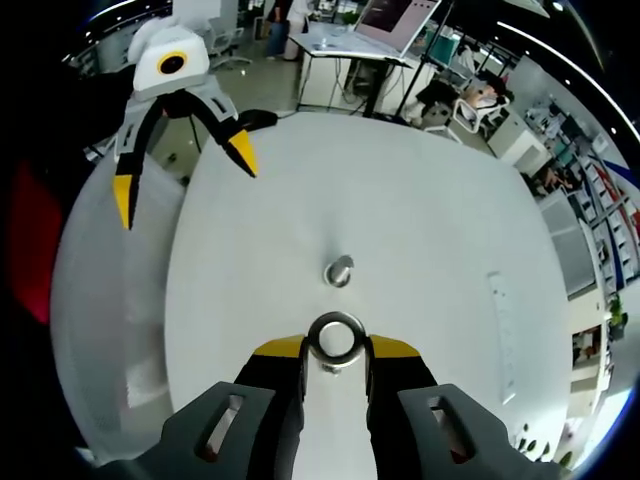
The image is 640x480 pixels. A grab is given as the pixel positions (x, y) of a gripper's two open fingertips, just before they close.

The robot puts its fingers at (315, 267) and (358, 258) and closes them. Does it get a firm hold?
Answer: Yes

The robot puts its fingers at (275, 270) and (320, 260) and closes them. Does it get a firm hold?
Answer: No

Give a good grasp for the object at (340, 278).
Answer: [[324, 263], [356, 275]]

